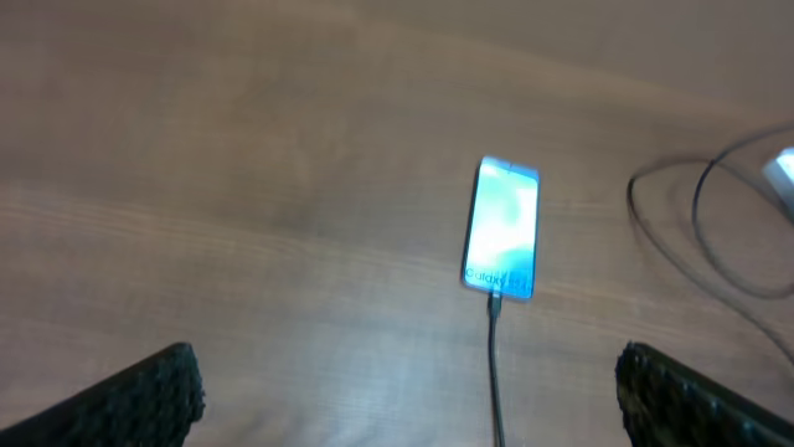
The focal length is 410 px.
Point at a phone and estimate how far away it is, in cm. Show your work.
Pixel: (503, 219)
Opposite edges: (469, 223), (536, 233)
Apparent size = sqrt((536 - 469)^2 + (233 - 223)^2) = 68 px
Physical size ≈ 7.7 cm
Distance from the camera = focal length * physical size / apparent size = 410 * 7.7 / 68 = 46.4 cm
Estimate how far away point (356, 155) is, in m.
0.459
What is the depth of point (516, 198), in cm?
46.4
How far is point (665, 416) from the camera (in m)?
0.075
